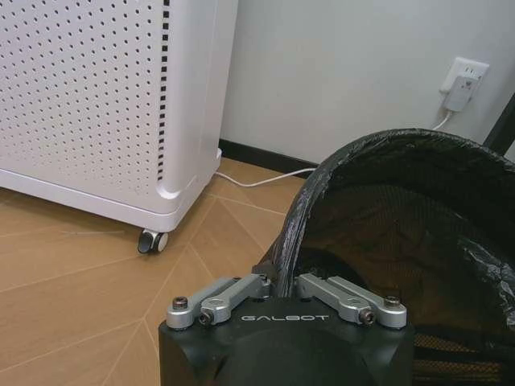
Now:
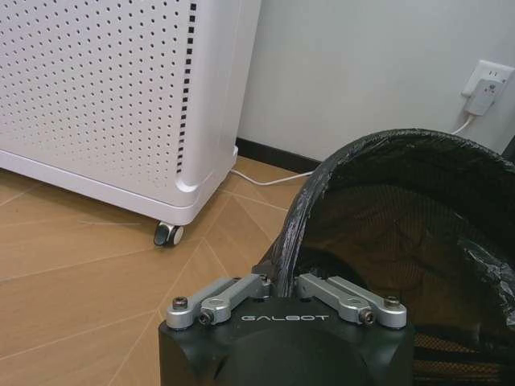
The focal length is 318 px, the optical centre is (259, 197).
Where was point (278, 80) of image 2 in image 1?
[259, 80]
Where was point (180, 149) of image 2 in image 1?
[160, 156]
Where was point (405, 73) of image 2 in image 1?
[384, 71]
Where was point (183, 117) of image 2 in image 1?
[162, 124]
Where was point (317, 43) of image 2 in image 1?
[297, 43]
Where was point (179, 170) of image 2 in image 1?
[160, 178]
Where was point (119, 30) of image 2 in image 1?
[92, 39]
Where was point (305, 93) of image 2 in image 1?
[287, 94]
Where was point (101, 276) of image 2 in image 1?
[85, 287]
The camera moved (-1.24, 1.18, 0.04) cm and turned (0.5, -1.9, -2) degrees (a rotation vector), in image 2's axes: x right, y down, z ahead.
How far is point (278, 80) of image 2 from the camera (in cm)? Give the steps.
Same point in image 1: (259, 80)
Lens distortion: small
Corrected for the turn = (259, 80) rotated by (-0.5, 1.9, 2) degrees = (274, 83)
Parallax in x = 274 - 278 = -4 px, too small to triangulate
Estimated depth ≈ 91.2 cm
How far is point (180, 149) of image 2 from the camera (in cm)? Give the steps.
Same point in image 1: (160, 156)
Lens distortion: small
Corrected for the turn = (160, 156) rotated by (-0.5, 1.9, 2) degrees = (173, 156)
Parallax in x = 173 - 180 = -7 px, too small to triangulate
Estimated depth ≈ 53.4 cm
